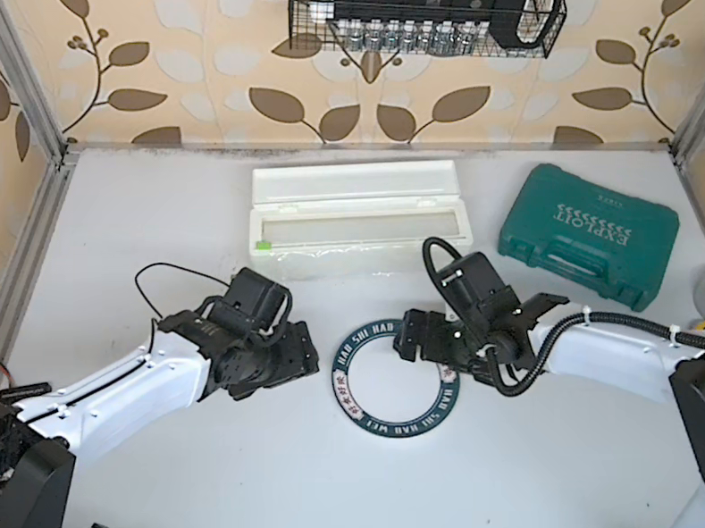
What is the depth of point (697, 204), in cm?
120.5
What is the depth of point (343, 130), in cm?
124.5
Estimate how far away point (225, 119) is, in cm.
122.4
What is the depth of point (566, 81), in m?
1.15
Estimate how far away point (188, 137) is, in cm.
125.2
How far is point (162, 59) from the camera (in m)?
1.12
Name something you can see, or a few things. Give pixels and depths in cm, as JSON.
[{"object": "green tool case", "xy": [612, 243], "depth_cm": 103.0}]
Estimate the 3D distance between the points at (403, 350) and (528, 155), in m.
0.55
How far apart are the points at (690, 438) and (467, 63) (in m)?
0.76
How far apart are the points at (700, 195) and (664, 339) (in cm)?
81.6
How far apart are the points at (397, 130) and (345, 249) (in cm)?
34.4
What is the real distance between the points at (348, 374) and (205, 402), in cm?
33.8
